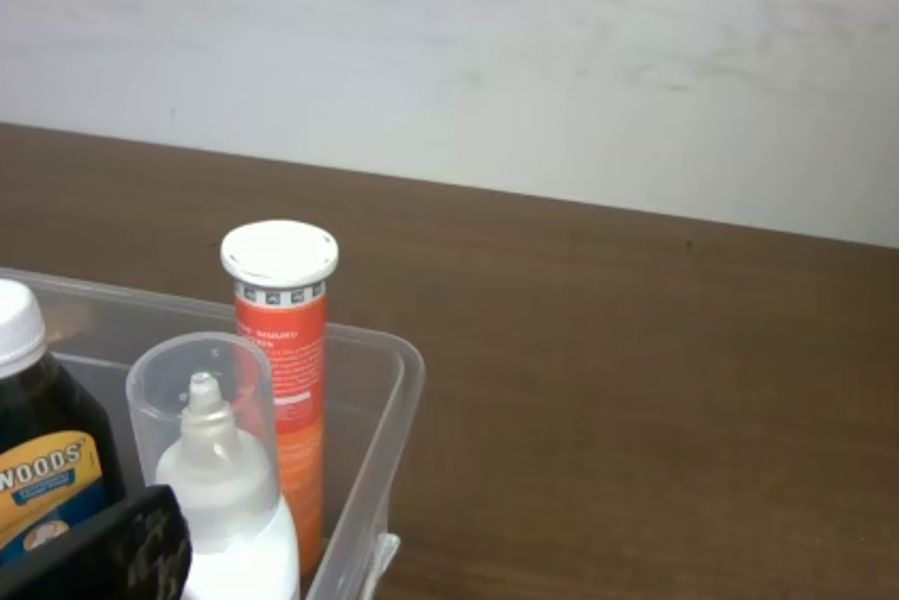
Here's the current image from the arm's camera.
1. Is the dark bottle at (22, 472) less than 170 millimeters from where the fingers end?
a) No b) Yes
a)
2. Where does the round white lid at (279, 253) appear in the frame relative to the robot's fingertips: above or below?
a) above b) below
a)
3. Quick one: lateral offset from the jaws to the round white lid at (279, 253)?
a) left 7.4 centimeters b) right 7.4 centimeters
a)
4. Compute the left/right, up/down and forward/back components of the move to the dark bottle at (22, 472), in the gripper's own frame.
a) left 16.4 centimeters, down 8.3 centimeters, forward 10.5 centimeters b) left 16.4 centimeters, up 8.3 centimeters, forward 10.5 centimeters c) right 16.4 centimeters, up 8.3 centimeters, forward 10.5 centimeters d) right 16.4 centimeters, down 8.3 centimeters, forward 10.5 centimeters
a)
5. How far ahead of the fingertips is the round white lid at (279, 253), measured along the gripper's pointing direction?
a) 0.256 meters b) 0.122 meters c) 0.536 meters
b)
